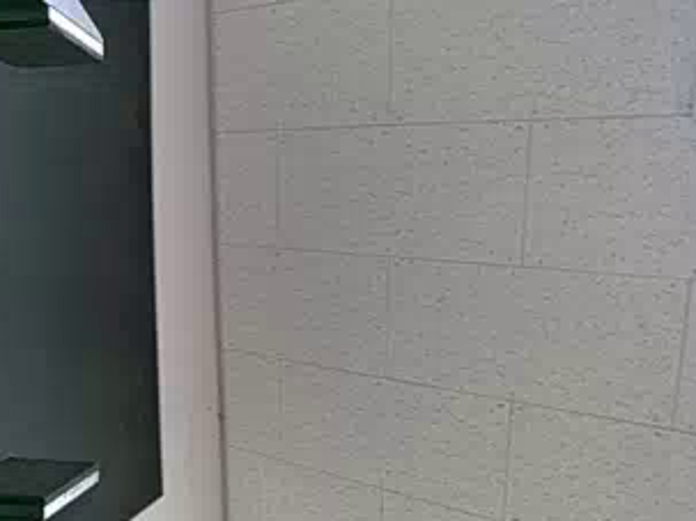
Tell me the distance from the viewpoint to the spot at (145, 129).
40.6 inches
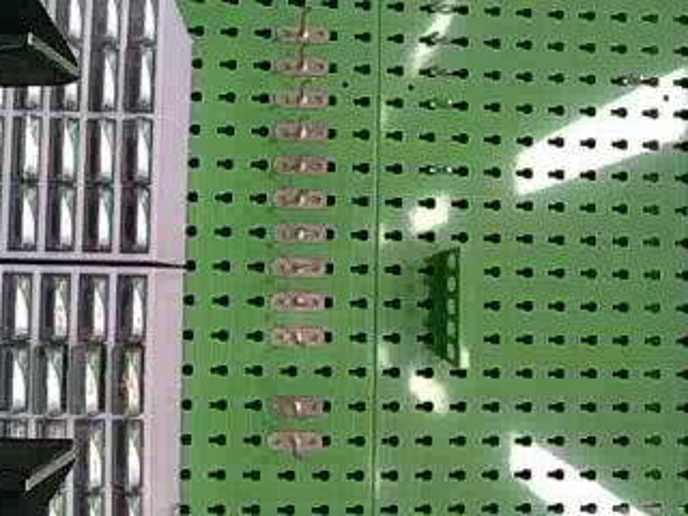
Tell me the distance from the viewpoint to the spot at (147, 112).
20.0 inches
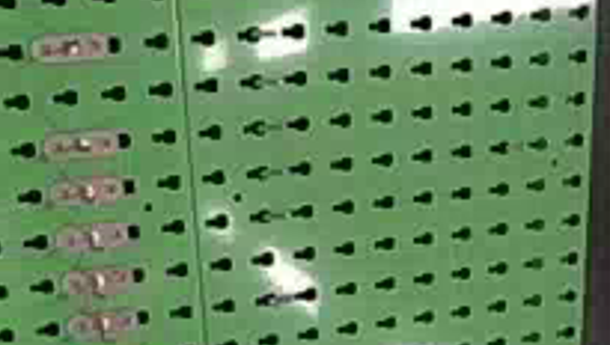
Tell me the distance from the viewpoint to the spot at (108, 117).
25.7 inches
